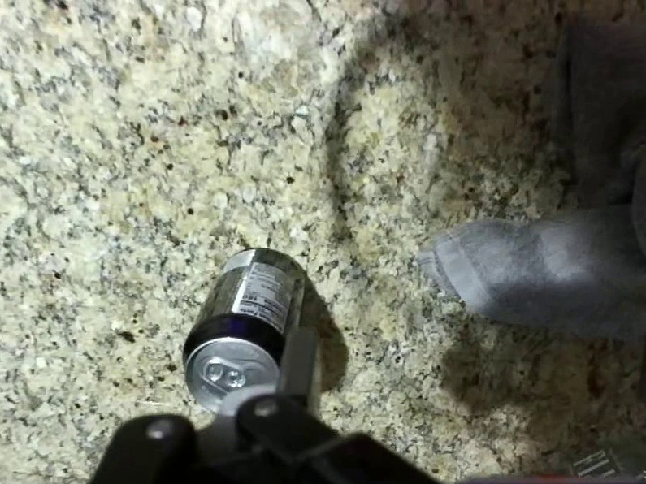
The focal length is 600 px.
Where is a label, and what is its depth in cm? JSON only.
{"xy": [262, 295], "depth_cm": 36.4}
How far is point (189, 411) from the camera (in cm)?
49.9
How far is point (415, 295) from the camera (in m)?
0.453
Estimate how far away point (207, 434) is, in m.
0.114
